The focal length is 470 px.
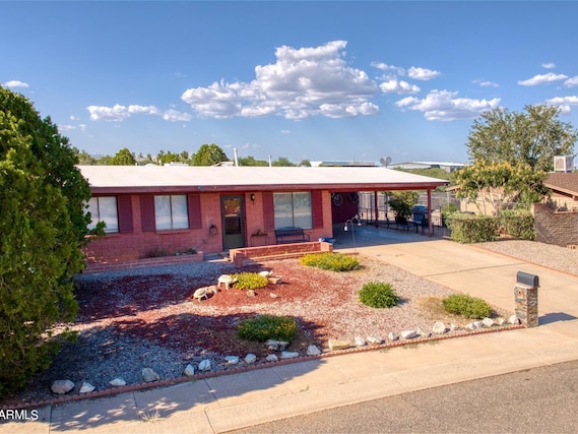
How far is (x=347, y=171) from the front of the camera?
22.5 m

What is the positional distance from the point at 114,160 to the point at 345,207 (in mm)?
20979

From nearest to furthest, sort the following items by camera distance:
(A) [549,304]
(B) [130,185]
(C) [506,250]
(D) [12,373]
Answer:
(D) [12,373] < (A) [549,304] < (B) [130,185] < (C) [506,250]

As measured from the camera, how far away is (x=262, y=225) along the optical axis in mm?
17193

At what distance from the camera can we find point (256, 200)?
17.0 meters

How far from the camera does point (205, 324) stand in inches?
331

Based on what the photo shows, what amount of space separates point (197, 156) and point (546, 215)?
32.7m

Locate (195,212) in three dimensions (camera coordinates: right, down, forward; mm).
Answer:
(-3189, -138, 15900)

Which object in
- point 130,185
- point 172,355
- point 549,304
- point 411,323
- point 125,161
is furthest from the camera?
point 125,161

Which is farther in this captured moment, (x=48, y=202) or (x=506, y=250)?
(x=506, y=250)

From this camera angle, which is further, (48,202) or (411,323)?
(411,323)

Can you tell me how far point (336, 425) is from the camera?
523cm

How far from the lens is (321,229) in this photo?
724 inches

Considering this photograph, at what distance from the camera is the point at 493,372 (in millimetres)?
6730

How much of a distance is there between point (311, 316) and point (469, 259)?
8.38 metres

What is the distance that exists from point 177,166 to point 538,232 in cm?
1596

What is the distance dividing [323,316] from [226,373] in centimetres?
299

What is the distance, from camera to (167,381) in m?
6.21

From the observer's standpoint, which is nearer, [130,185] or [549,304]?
[549,304]

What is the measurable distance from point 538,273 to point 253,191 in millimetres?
9523

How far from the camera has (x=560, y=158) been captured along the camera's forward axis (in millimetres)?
28083

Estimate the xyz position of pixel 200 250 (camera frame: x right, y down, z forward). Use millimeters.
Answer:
(-3026, 1148, 15954)

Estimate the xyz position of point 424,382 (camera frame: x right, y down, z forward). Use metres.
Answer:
(1.85, 2.27, 6.36)
